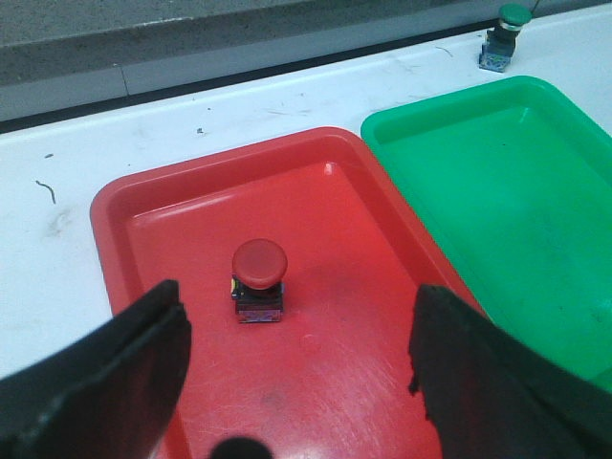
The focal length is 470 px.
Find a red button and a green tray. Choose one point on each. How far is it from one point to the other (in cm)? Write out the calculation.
Red button: at (260, 260), depth ≈ 32.5 cm
Green tray: at (500, 164), depth ≈ 51.0 cm
Offset in the image plane ≈ 25.6 cm
Depth offset = 51.0 − 32.5 = 18.5 cm
Total distance = √(offset in the image plane² + depth offset²) = √(25.6² + 18.5²) = 31.6 cm
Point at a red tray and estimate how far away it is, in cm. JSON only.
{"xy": [311, 384], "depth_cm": 35.1}
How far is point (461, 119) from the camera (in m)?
0.54
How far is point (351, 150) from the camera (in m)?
0.47
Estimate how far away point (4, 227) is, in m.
0.41
